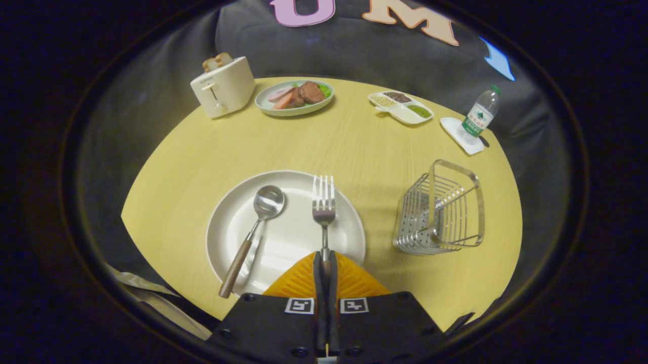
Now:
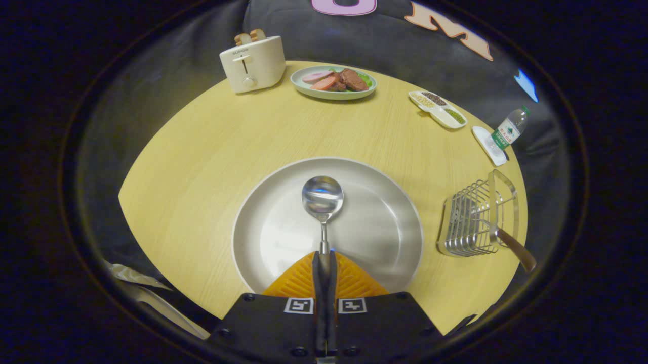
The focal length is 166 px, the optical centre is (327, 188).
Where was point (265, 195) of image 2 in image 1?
[230, 206]
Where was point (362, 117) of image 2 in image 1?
[317, 128]
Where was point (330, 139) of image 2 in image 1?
[285, 153]
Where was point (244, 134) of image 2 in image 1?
[217, 156]
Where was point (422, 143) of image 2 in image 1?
[377, 145]
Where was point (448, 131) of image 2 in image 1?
[410, 127]
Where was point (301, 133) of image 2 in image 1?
[261, 150]
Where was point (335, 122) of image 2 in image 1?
[291, 137]
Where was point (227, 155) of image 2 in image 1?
[204, 176]
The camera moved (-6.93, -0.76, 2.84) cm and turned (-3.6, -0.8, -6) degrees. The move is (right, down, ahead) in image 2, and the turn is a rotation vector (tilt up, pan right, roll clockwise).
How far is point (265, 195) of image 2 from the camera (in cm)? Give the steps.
Same point in image 1: (230, 206)
Lens distortion: too large to triangulate
Depth ≈ 19.4 cm
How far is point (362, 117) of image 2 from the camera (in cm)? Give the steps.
Same point in image 1: (317, 128)
Lens distortion: too large to triangulate
Depth ≈ 29.1 cm
